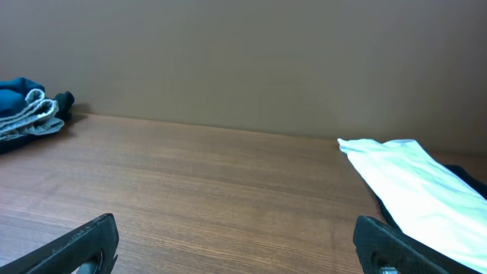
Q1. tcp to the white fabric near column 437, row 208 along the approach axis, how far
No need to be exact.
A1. 0.21 meters.

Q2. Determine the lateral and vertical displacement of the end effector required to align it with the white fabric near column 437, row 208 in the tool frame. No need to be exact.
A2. Right 0.29 meters; down 0.17 meters.

